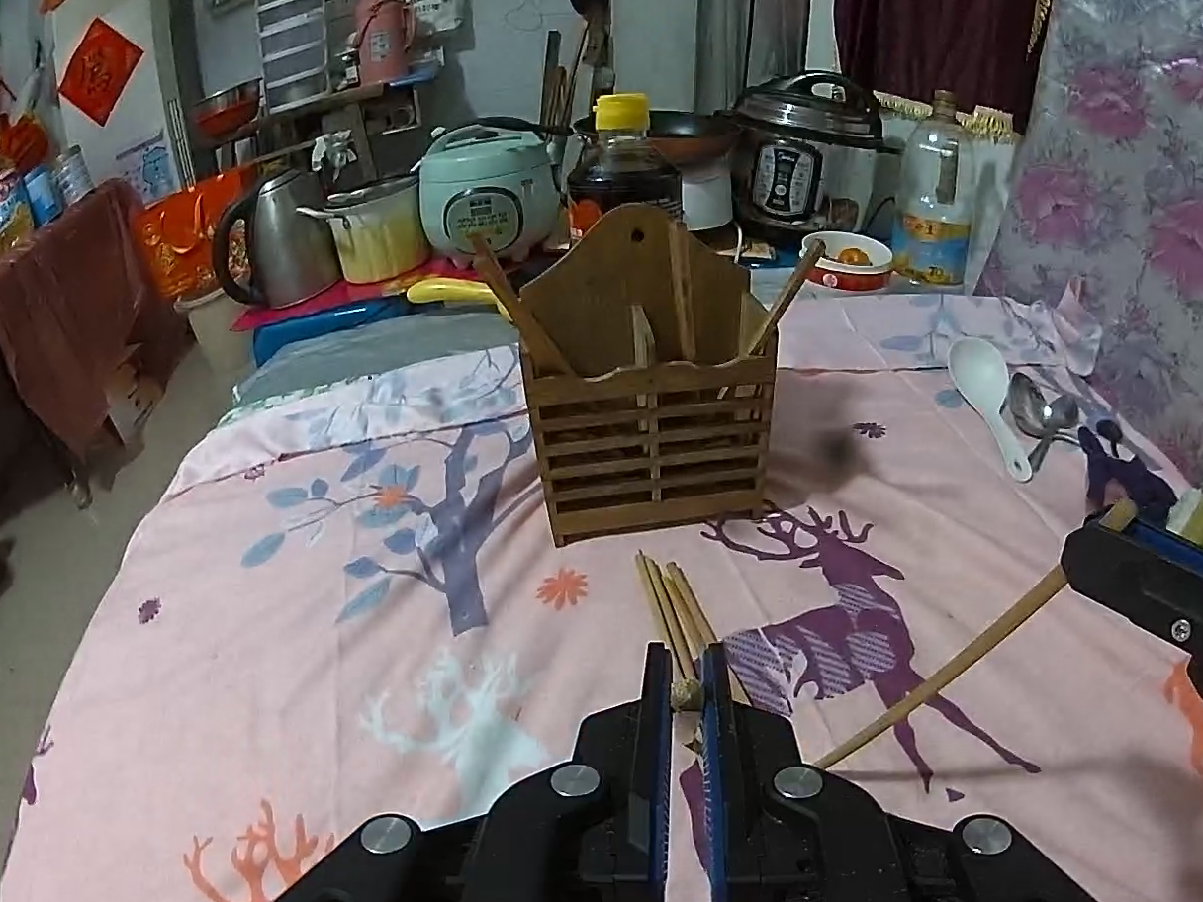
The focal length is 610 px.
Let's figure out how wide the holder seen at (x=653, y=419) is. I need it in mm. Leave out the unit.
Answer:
142
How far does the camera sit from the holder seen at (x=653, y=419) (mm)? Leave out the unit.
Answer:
350
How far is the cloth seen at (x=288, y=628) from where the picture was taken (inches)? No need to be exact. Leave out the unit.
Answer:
13
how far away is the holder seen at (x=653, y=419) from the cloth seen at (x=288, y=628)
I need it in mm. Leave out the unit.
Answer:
266
